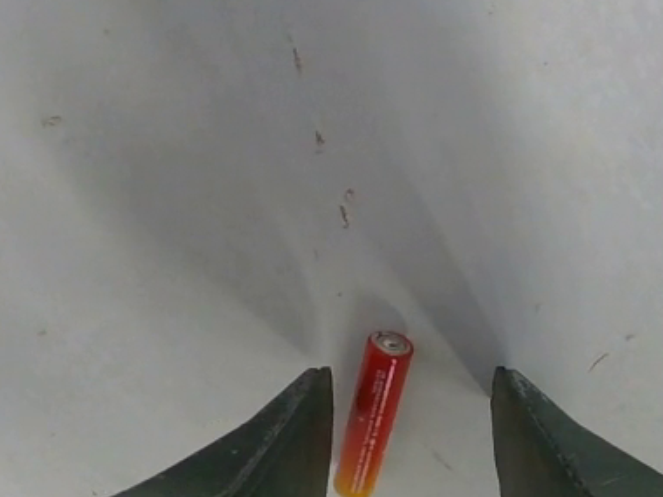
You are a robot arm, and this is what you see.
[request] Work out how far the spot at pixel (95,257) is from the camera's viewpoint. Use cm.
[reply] roughly 16.5cm
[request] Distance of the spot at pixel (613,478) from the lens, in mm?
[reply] roughly 81mm
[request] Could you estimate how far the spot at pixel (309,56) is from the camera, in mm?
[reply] roughly 132mm
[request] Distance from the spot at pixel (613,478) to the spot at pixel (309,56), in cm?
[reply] roughly 9.2cm
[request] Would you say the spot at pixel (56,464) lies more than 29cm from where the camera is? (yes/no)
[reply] no
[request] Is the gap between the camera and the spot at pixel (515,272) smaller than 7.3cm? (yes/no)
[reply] no
